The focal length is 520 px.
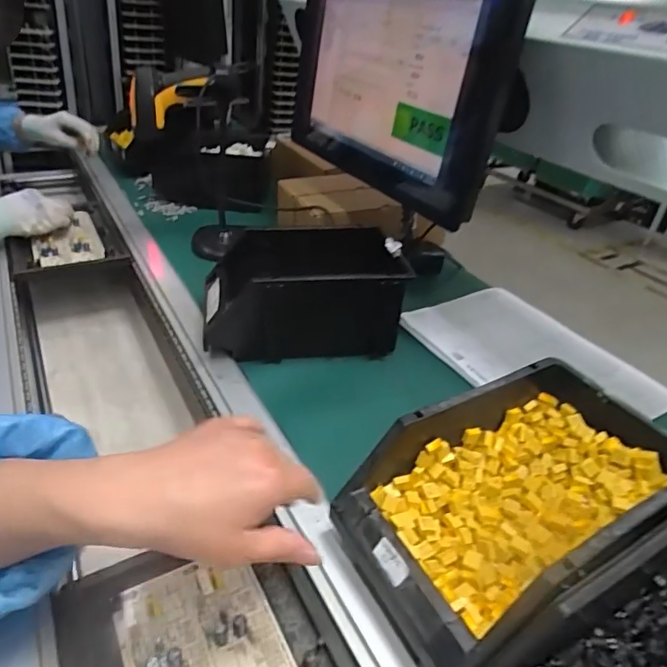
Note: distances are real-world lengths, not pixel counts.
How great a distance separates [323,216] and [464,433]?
0.475 meters

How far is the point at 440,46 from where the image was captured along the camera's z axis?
1.827 ft

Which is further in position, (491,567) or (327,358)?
(327,358)

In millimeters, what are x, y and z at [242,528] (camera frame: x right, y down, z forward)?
(-55, 115, 316)

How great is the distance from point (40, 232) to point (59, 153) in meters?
0.715

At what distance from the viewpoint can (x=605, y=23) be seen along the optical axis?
19.52 inches

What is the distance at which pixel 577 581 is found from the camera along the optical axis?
12.80 inches

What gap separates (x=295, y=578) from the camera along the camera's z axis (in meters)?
0.425

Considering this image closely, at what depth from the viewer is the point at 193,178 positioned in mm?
1153

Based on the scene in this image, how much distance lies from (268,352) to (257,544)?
0.349 meters

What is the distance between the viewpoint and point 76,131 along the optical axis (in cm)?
99.1

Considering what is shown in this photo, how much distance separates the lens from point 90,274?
0.947 metres

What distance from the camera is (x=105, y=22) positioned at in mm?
1326

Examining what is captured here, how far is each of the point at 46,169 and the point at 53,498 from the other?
143.3cm

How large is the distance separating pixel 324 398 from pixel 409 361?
0.140m

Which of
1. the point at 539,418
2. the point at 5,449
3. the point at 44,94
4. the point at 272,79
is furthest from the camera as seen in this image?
the point at 272,79

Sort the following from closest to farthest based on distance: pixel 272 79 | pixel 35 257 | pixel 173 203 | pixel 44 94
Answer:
pixel 35 257 → pixel 173 203 → pixel 44 94 → pixel 272 79

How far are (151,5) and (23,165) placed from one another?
0.604 m

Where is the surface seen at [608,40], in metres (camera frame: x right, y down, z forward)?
(0.258, -0.276, 0.486)

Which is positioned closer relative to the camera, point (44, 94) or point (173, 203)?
point (173, 203)

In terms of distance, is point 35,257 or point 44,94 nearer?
point 35,257

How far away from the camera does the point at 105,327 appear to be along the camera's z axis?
88.7 cm

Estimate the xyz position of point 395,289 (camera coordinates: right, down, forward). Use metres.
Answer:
(0.072, -0.053, 0.615)
